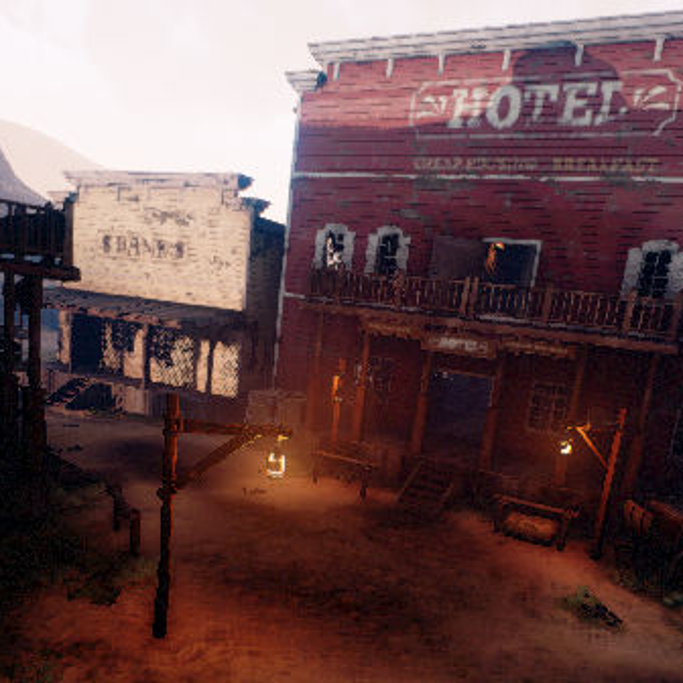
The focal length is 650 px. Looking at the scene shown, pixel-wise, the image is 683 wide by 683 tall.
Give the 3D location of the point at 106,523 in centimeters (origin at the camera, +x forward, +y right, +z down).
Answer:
(1264, -470, 367)

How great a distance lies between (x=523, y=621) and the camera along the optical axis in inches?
402

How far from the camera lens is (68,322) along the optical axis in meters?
29.2

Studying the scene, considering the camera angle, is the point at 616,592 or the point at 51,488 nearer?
the point at 616,592

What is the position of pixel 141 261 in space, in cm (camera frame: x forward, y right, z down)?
(2703, -797, -295)

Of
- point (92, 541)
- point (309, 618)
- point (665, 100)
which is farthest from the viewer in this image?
point (665, 100)

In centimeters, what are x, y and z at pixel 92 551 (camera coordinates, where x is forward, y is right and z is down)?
(1104, -439, 373)

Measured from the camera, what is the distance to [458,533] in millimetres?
14486

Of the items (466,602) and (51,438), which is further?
(51,438)

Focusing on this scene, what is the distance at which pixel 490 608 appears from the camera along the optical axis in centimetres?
1055

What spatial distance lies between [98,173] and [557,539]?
74.2 ft

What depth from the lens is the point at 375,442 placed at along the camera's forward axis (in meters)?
19.2

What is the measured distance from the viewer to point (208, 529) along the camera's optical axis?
12963mm

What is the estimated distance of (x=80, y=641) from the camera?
8.19 metres

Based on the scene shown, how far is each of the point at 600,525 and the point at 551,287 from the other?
19.2 ft

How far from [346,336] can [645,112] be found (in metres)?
10.6

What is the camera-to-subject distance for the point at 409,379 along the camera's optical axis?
2131 centimetres

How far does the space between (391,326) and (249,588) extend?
9.42m

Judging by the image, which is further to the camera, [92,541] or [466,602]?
[92,541]

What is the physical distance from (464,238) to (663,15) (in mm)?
7110

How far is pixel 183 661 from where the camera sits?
7941 millimetres

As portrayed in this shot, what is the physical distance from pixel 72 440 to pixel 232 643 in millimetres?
12726

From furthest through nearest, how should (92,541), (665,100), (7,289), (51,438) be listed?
(51,438), (665,100), (7,289), (92,541)
